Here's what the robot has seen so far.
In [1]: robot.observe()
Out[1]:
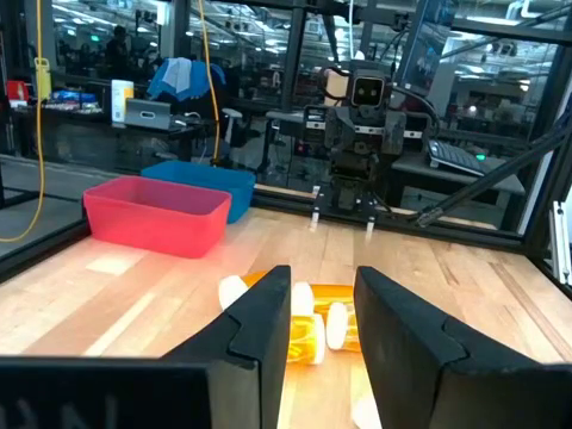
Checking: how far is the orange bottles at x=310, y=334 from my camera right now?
359 mm.
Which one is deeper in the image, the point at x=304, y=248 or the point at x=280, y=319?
The point at x=304, y=248.
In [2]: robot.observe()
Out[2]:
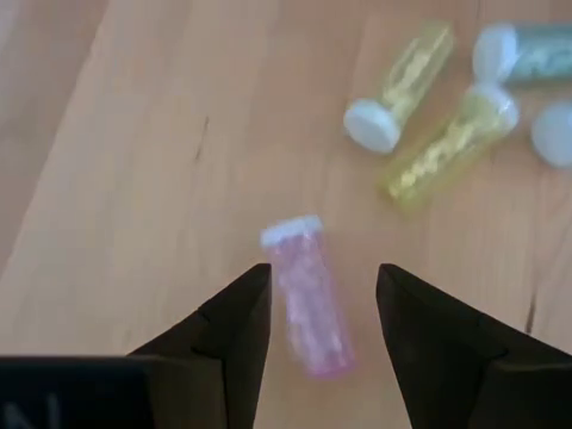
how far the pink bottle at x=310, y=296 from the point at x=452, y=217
80 mm.
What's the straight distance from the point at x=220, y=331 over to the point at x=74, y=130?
176 mm.
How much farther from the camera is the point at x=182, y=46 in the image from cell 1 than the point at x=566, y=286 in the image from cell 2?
3030 mm.
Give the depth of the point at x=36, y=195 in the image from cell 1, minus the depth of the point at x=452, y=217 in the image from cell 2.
2692 mm.
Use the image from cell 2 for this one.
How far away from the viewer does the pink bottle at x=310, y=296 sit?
163 mm.
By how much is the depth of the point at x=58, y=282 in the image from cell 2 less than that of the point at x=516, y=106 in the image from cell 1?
2821 mm.
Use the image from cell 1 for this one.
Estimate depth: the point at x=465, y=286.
584 mm.
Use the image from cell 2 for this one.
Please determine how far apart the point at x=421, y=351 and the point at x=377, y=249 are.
108 mm.
